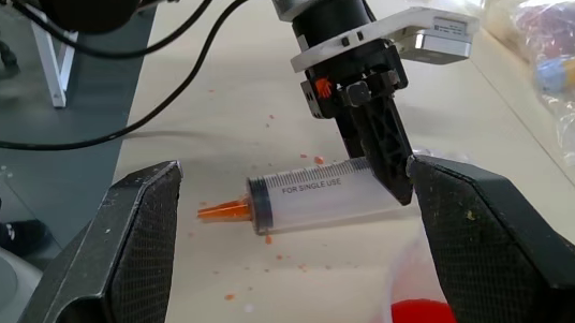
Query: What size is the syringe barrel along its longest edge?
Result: approximately 83 mm
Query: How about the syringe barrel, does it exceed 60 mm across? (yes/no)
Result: no
